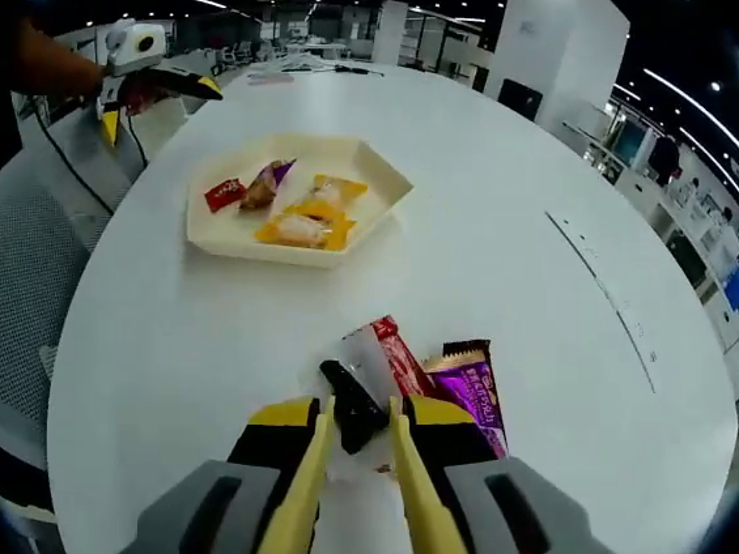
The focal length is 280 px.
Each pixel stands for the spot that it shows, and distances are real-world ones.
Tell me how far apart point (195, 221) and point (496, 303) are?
265 millimetres

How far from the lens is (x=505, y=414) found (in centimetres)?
15.0

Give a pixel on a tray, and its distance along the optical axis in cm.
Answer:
[370,209], 25.6 cm

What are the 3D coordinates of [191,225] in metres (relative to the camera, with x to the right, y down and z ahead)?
(-0.142, -0.042, 0.186)

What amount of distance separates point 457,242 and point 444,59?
23.031 ft

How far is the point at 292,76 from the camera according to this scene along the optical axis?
0.773m

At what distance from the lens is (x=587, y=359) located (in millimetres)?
182

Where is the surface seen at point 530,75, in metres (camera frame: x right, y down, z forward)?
(1.637, -2.041, 1.872)

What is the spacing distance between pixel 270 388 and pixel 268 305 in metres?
0.060

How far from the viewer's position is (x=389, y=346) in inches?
6.17

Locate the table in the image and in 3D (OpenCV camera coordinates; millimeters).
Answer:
(512, 318), at (116, 33, 203)

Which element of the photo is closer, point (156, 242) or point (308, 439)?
point (308, 439)

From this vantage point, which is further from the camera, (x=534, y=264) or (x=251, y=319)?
(x=534, y=264)

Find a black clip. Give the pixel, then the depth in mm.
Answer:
(352, 399), 140 mm

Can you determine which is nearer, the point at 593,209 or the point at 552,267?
the point at 552,267

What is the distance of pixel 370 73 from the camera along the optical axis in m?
0.949

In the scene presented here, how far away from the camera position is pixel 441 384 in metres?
0.137

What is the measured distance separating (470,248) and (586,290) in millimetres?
155

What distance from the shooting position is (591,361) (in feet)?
0.596

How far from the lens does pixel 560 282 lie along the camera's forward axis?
0.241m
